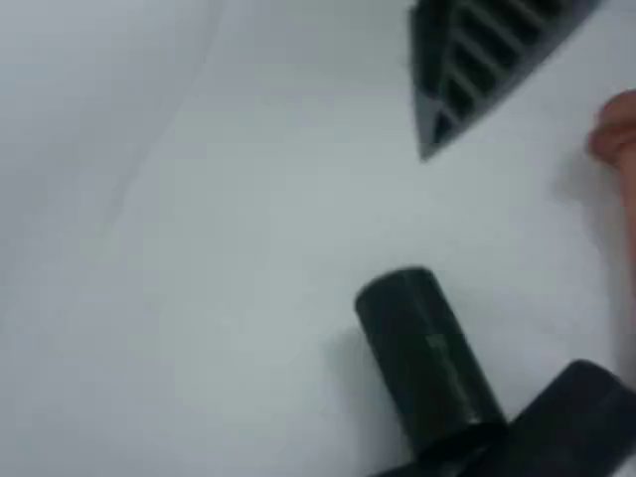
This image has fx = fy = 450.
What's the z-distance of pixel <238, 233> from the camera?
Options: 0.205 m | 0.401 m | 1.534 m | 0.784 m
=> 0.205 m
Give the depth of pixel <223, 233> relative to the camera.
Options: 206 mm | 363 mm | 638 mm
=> 206 mm
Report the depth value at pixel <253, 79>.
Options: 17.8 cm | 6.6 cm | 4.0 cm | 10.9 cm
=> 17.8 cm
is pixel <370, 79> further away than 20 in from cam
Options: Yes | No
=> No
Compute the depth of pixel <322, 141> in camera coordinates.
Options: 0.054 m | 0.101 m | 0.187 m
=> 0.187 m
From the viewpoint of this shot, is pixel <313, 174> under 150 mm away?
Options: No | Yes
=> No
